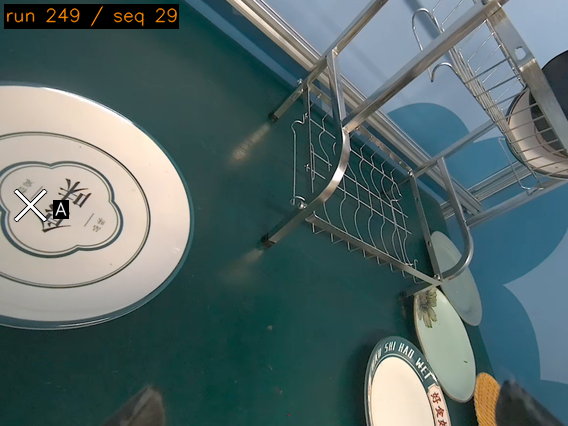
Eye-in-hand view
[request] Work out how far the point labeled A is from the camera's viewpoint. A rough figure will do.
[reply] 249 mm
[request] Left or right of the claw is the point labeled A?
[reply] Left
